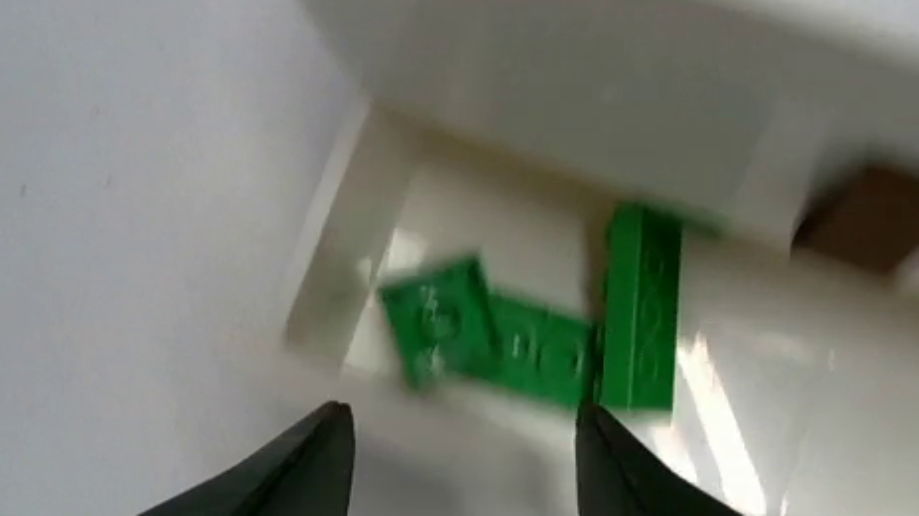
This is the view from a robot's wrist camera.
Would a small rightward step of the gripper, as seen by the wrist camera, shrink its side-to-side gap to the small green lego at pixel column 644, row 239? Yes
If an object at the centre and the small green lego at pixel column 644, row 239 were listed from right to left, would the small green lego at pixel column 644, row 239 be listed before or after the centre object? Before
